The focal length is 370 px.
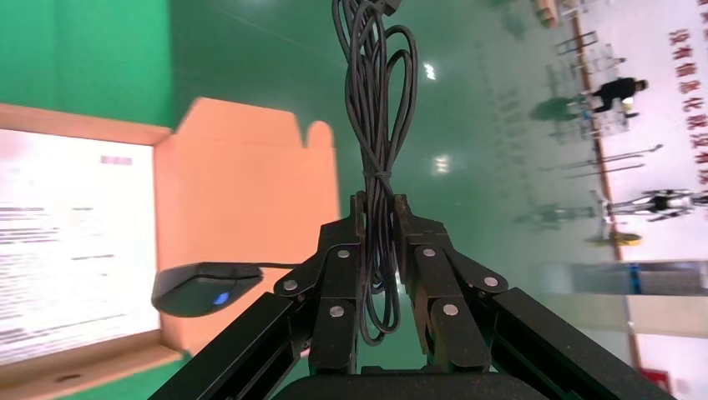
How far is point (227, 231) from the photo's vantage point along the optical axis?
0.438 m

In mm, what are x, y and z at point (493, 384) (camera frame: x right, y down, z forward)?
(24, 32, 64)

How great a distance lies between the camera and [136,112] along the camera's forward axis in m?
0.432

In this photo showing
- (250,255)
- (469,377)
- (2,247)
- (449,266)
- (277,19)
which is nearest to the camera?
(469,377)

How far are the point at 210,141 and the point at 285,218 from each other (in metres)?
0.140

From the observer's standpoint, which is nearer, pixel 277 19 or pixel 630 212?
pixel 277 19

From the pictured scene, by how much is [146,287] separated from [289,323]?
1.270 feet

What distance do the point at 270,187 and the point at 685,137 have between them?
170.80 inches

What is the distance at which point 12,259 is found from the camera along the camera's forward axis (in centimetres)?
32.8

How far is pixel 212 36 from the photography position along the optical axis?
0.529 metres

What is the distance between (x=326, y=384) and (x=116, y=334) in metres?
0.412

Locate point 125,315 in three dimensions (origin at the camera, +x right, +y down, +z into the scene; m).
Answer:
(-0.247, 0.120, 0.387)

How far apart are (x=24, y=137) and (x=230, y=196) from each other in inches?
7.90

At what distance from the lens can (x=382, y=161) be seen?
14.6 centimetres

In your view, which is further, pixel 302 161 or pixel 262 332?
pixel 302 161

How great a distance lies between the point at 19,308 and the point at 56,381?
2.91 inches

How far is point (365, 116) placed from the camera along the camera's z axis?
0.464 ft

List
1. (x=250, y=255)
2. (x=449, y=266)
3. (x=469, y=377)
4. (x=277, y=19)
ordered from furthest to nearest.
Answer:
(x=277, y=19), (x=250, y=255), (x=449, y=266), (x=469, y=377)

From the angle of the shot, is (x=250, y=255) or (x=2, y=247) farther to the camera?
(x=250, y=255)

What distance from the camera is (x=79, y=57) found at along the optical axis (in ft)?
1.302

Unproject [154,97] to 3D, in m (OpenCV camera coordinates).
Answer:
(-0.252, -0.134, 0.452)

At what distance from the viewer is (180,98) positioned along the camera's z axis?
1.565ft

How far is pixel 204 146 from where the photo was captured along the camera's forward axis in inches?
17.18
